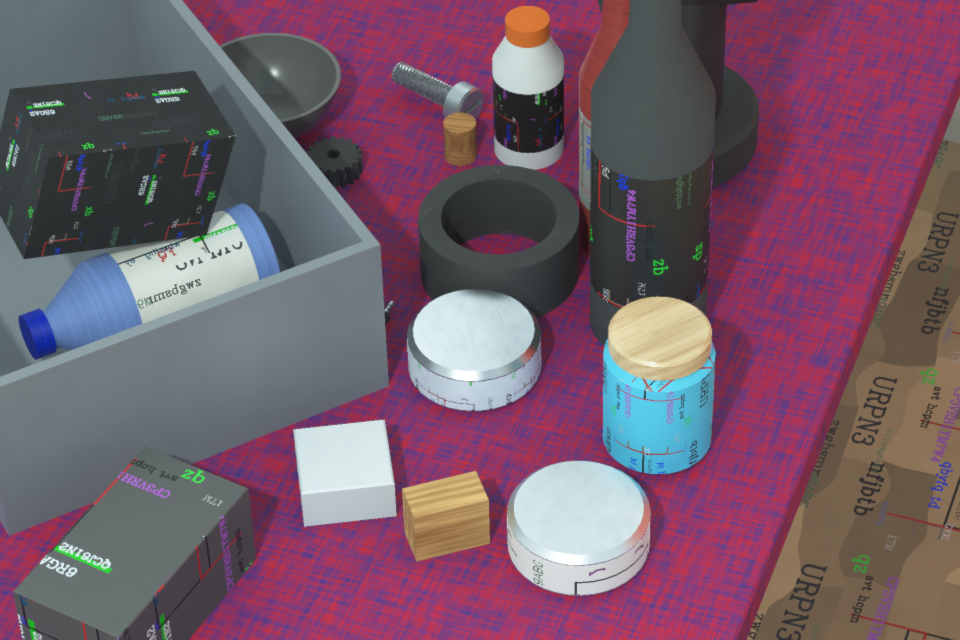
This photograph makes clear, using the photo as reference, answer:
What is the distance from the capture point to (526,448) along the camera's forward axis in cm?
175.8

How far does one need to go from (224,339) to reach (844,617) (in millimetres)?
1221

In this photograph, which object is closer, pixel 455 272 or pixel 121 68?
pixel 455 272

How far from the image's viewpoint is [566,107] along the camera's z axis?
2.009 metres

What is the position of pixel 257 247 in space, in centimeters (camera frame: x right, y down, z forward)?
(-14.3, -4.6, 180.9)

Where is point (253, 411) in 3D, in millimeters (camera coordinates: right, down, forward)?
(-141, 57, 1754)

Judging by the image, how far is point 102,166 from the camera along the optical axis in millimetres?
1714

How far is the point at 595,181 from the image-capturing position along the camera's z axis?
1.745 m

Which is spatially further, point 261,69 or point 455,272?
point 261,69

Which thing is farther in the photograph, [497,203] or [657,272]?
[497,203]

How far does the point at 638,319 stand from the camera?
5.583ft

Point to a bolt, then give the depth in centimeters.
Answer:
[440,91], 199.3 centimeters

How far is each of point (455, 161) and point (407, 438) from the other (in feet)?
0.883

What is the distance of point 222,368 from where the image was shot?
171.8 cm

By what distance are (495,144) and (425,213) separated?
13.3cm

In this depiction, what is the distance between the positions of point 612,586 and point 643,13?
0.338 metres

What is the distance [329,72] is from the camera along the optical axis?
1.997 metres

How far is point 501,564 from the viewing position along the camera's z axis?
168.7cm
